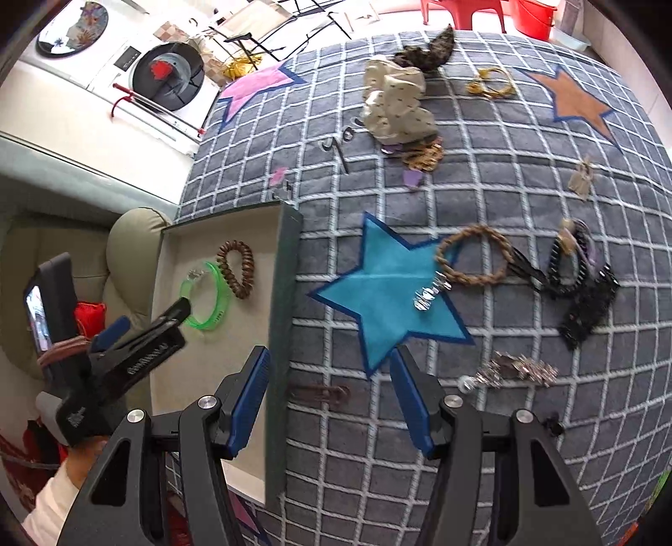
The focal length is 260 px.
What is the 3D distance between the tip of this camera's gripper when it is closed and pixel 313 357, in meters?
0.094

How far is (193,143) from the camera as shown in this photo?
106.3 cm

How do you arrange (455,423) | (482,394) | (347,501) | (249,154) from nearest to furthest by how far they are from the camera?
(455,423) → (482,394) → (347,501) → (249,154)

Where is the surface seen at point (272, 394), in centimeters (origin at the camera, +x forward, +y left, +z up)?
(20.0, 4.7, -9.0)

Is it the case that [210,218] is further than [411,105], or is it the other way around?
[210,218]

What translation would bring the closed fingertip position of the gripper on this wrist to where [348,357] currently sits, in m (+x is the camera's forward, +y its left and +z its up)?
(0.077, -0.015, -0.021)

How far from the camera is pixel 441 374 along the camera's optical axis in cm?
17.5

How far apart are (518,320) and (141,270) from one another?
0.670 m

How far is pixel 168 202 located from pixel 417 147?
1005 millimetres

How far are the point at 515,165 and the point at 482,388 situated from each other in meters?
0.192

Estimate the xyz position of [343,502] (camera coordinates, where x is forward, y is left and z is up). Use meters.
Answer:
(0.184, -0.014, -0.208)

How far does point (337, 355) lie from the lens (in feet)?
0.689

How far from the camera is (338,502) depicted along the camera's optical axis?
0.609 ft

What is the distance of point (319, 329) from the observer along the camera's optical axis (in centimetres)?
22.0

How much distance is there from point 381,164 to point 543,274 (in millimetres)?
172

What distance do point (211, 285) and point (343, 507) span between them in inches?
10.97

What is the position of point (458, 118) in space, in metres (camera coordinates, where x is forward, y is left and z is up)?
(0.193, -0.129, 0.167)

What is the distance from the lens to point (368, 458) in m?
0.185

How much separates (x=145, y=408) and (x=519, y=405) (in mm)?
790

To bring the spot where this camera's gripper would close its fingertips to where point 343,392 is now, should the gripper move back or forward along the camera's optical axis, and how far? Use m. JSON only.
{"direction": "forward", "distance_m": 0.074}

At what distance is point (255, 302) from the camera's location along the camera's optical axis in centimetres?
24.7

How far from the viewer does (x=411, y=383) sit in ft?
0.290

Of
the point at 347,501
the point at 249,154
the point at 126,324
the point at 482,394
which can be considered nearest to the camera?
the point at 482,394

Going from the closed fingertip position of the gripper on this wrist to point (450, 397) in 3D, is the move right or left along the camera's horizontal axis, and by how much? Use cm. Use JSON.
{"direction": "right", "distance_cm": 4.1}

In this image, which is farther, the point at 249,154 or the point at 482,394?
the point at 249,154

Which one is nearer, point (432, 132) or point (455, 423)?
point (455, 423)

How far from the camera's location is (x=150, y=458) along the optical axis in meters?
0.051
